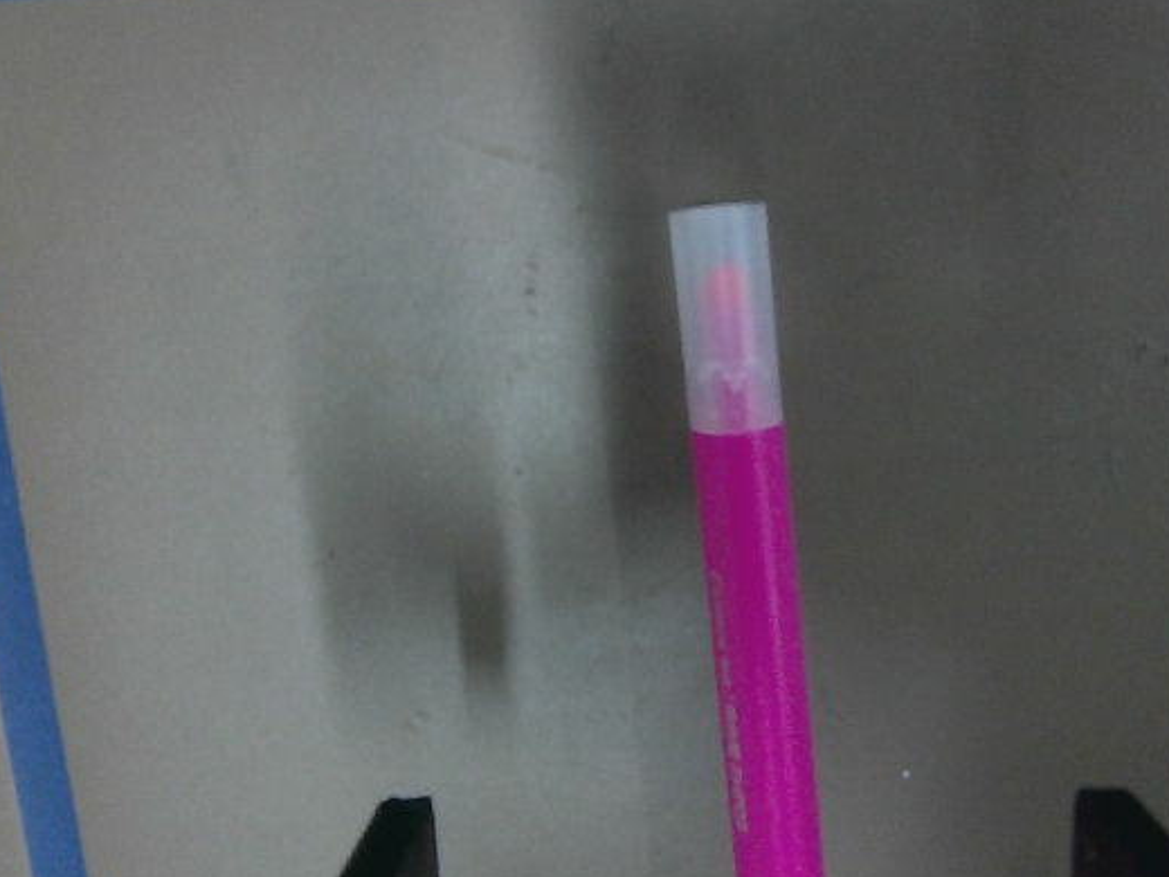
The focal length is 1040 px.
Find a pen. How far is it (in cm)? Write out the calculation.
Position in the image: (718, 241)
Endpoints: (709, 595), (796, 587)
Size in pixels = sqrt((796 - 709)**2 + (595 - 587)**2) = 87 px
Physical size ~ 1.4 cm
Depth = focal length * physical size / size in pixels = 1040 * 1.4 / 87 = 16.7 cm
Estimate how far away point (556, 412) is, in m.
0.178
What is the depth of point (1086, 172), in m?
0.172
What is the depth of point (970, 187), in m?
0.172
